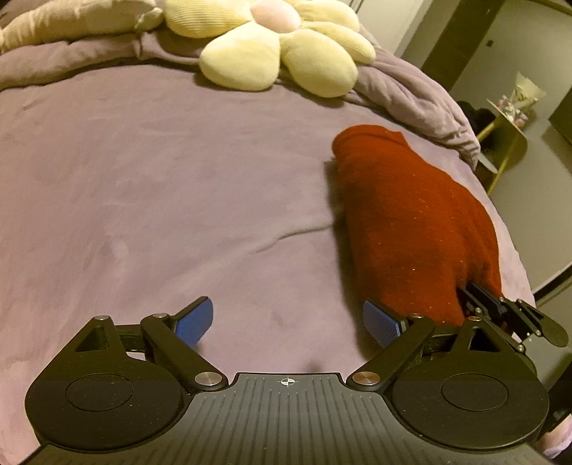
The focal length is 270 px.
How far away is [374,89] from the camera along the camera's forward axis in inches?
22.30

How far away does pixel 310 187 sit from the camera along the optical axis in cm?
34.9

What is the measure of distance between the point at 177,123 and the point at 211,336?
1.016 feet

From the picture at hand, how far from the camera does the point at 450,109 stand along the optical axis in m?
0.60

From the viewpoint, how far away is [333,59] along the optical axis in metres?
0.48

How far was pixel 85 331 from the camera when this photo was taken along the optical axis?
0.243ft

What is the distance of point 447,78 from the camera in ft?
7.93

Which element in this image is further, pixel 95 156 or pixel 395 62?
pixel 395 62

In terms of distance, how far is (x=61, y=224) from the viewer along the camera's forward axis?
0.678ft

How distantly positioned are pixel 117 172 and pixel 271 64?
0.39 m

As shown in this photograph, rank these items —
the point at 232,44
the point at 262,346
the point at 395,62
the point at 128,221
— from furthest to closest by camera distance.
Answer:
the point at 395,62
the point at 232,44
the point at 128,221
the point at 262,346

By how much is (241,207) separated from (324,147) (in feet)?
0.68

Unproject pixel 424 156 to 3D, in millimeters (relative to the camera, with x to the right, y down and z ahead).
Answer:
(327, -187, 548)

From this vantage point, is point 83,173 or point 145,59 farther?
point 145,59

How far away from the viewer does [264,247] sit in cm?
26.9

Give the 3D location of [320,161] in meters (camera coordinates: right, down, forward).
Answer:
(0.054, -0.113, 0.394)

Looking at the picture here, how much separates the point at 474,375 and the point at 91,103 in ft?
1.77

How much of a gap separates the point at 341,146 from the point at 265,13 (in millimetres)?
468

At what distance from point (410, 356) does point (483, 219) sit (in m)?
0.32

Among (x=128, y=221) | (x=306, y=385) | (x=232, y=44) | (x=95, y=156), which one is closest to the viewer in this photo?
(x=306, y=385)

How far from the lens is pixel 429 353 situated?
3.36 inches

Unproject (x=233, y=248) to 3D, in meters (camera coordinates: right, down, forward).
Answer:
(-0.049, 0.012, 0.258)

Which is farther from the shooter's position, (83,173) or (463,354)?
(83,173)
